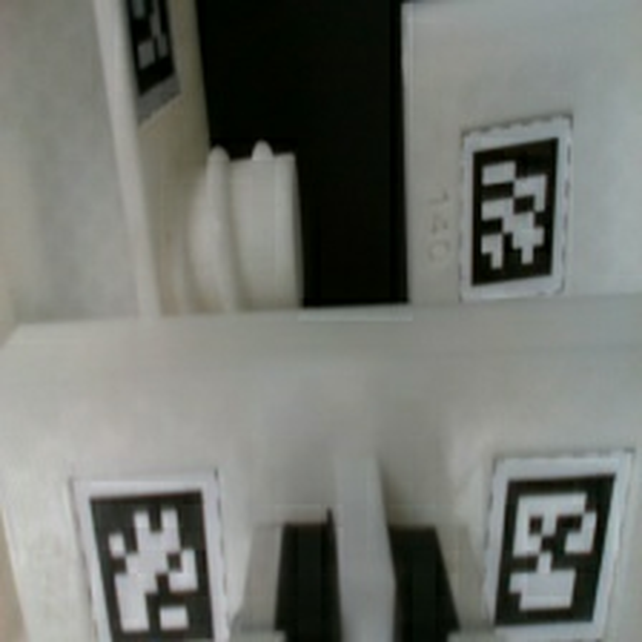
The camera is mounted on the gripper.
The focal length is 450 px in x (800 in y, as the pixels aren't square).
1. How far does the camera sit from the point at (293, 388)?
Approximately 7.1 centimeters
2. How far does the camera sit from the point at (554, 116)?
Approximately 11.0 centimeters
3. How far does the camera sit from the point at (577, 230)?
Approximately 11.6 centimeters
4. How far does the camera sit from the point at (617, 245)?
Approximately 11.6 centimeters
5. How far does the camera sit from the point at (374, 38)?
Approximately 11.8 centimeters
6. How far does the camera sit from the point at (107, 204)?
Approximately 12.8 centimeters
